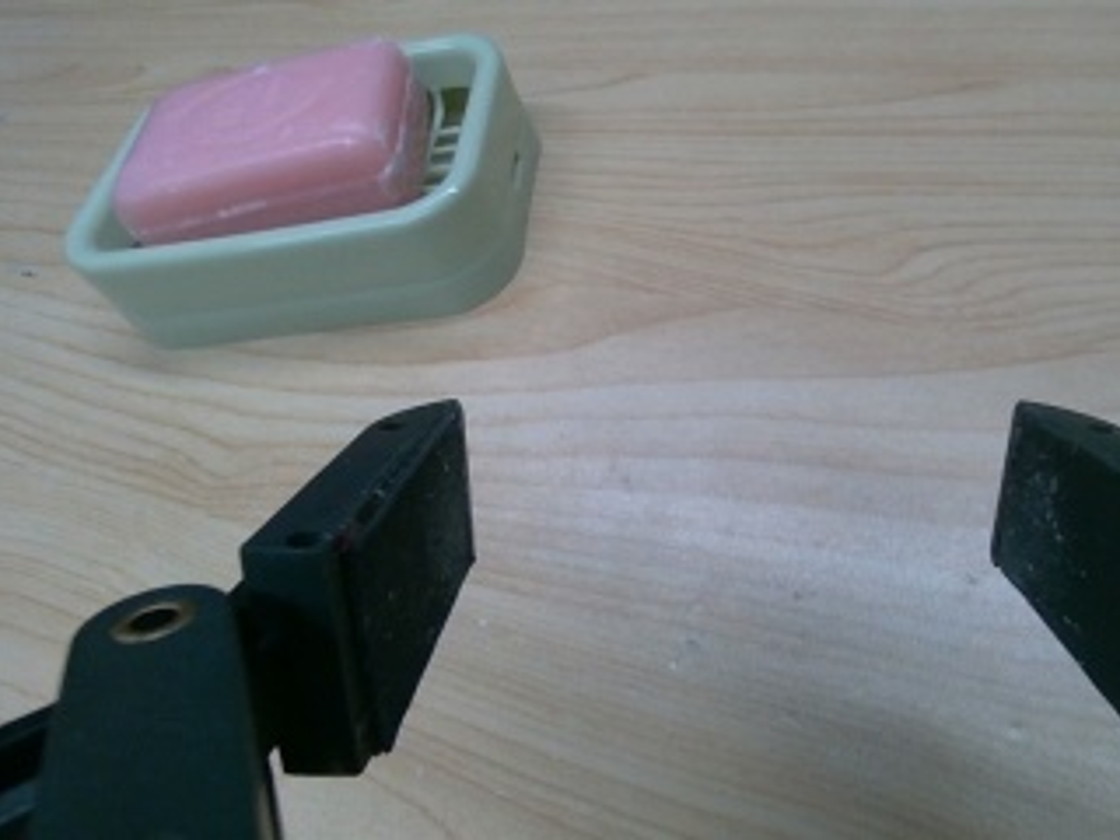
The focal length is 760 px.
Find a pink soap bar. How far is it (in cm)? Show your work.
Pixel: (278, 145)
Endpoints: (116, 183), (427, 113)
Size in the image = sqrt((427 - 116)^2 + (183 - 113)^2) = 319 px
Actual size: about 8.1 cm
Depth = focal length * actual size / size in the image = 760 * 8.1 / 319 = 19.3 cm
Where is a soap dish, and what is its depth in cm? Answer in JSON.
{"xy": [411, 260], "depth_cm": 19.4}
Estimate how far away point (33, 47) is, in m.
0.359
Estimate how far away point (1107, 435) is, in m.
0.086
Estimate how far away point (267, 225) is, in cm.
19.9
